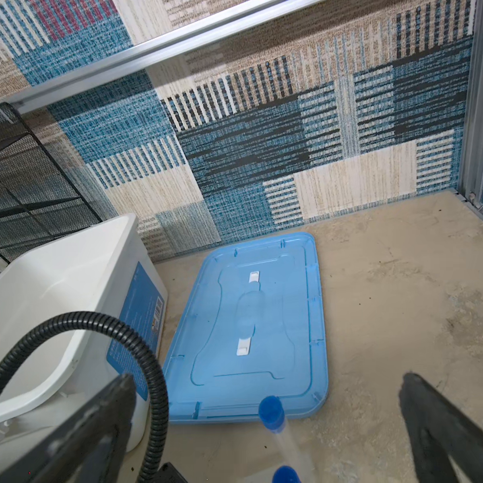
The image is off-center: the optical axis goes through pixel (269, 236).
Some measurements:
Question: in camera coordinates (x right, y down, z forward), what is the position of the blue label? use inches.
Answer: (-8.0, 4.1, 17.2)

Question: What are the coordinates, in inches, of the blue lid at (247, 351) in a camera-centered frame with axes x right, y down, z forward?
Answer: (-1.2, 6.1, 15.8)

